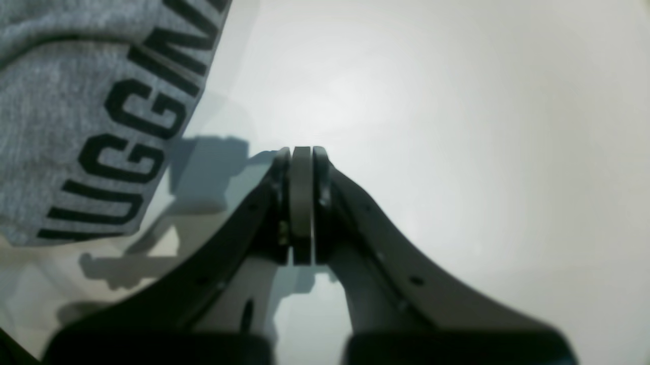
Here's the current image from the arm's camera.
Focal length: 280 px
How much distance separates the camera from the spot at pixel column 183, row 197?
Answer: Estimated at 14.4 cm.
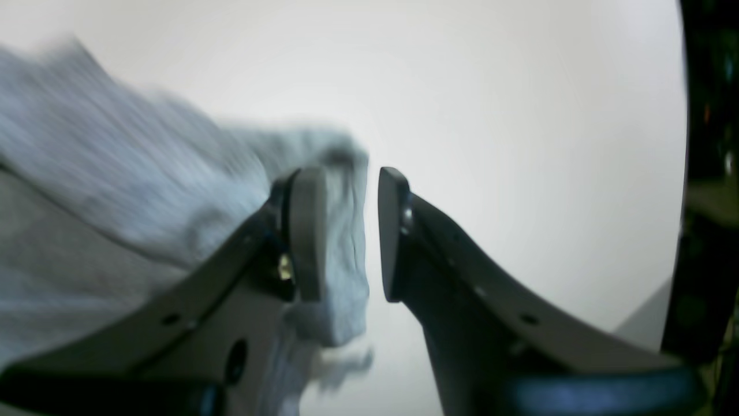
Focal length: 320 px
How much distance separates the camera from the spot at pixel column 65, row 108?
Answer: Estimated at 15.8 cm.
